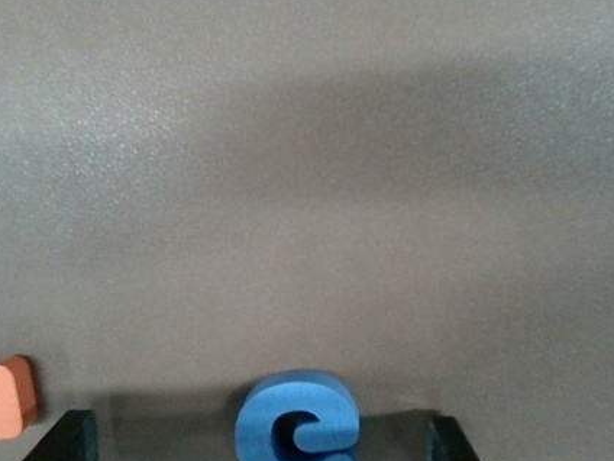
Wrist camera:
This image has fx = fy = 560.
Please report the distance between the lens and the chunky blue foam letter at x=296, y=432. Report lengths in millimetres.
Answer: 141 mm.
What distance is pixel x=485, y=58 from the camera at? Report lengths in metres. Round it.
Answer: 0.13 m.
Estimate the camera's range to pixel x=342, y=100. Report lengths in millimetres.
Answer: 134 mm.
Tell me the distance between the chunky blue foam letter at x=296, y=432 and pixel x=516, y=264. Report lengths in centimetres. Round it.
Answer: 7 cm.
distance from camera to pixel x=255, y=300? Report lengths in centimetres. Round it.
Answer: 14 cm.
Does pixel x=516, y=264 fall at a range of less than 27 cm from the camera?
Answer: Yes.
